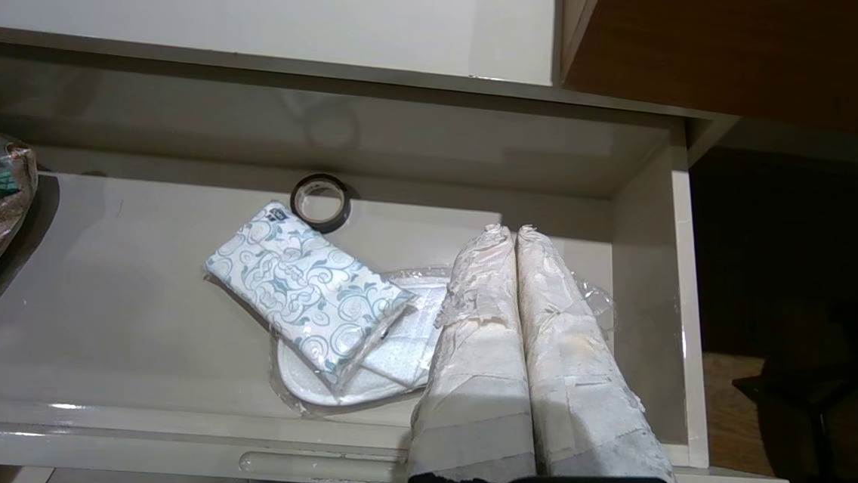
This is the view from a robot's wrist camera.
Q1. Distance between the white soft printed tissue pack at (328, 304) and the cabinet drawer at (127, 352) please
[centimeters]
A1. 22.6

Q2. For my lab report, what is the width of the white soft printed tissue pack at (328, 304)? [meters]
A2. 0.095

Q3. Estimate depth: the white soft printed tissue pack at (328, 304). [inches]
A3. 17.1

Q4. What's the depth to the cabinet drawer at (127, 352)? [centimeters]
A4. 48.1

